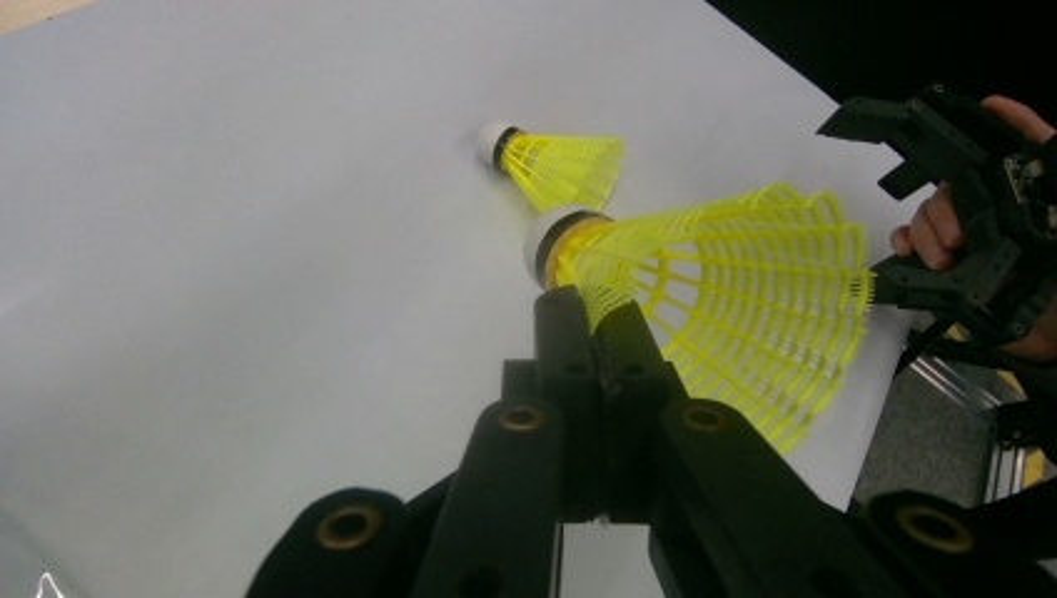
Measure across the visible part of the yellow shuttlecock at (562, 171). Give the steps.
Actual span ≈ 7.7 cm
Endpoints: (483, 161), (614, 179)
Span in the image = √((614 − 483)² + (179 − 161)²) = 132 px
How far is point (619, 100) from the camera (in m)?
0.387
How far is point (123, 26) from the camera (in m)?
0.292
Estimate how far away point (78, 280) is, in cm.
23.5
